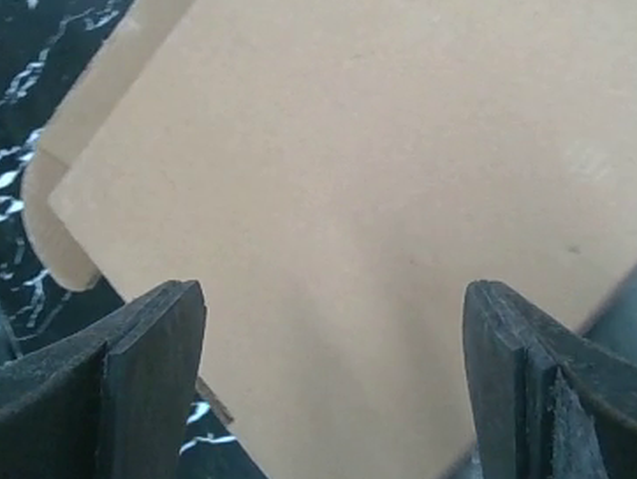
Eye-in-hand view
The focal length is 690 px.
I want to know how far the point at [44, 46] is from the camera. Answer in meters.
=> 0.382 m.
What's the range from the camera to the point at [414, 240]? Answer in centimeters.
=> 21.4 cm.
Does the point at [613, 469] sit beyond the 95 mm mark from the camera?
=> No.
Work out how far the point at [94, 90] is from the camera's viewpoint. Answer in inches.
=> 11.8 in.
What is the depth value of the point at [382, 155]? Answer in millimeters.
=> 222 mm.
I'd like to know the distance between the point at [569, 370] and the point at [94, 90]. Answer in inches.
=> 10.2 in.
